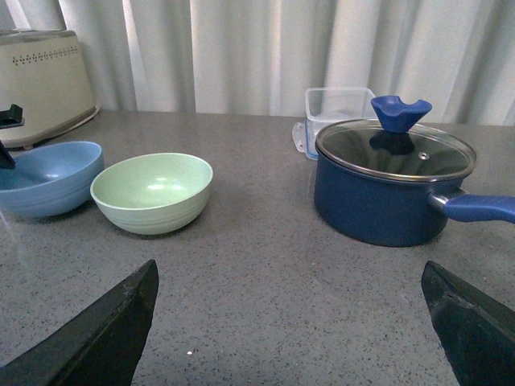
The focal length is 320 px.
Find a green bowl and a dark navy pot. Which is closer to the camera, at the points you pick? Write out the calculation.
Green bowl: pixel (154, 193), depth ≈ 42.3 cm
Dark navy pot: pixel (389, 189), depth ≈ 30.7 cm
Depths: 30.7 < 42.3
Answer: dark navy pot
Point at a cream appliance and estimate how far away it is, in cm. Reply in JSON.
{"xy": [45, 76], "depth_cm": 60.4}
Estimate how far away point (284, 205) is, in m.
0.42
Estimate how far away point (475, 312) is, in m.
0.08
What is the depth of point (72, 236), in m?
0.36
